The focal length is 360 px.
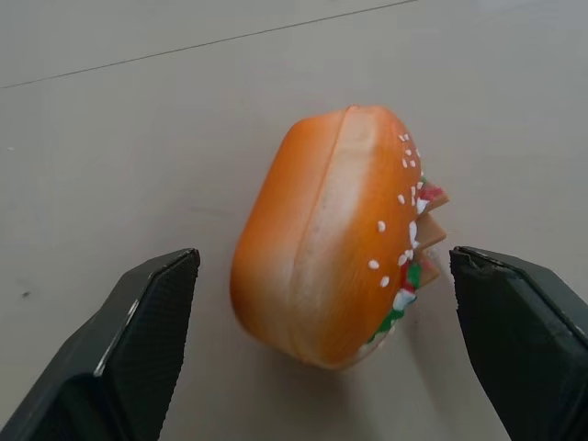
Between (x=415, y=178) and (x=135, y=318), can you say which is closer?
(x=135, y=318)

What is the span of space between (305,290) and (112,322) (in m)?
0.037

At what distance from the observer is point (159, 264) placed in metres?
0.081

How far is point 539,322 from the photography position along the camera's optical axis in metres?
0.064

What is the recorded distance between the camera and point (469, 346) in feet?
0.278

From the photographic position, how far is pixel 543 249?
0.113 meters

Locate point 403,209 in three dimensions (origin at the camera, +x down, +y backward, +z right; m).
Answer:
(-0.003, -0.087, 0.028)

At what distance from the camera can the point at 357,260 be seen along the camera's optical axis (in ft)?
0.258

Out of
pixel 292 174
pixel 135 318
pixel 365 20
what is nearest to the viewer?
pixel 135 318

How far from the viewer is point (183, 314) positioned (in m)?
0.086

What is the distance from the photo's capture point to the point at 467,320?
8.7 cm

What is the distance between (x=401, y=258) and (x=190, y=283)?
0.052 m

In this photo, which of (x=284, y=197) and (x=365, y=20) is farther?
(x=365, y=20)

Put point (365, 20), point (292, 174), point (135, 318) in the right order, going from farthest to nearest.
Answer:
point (365, 20), point (292, 174), point (135, 318)

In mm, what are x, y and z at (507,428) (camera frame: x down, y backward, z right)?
(41, -71, 44)

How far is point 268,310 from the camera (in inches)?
3.13

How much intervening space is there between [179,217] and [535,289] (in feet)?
0.355

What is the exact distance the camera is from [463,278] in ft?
0.296

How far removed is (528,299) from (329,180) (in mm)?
46

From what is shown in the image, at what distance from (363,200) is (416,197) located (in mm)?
21

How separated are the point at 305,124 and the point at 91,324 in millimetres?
72

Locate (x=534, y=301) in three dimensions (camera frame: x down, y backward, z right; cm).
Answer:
(1.5, -6.6, 4.6)
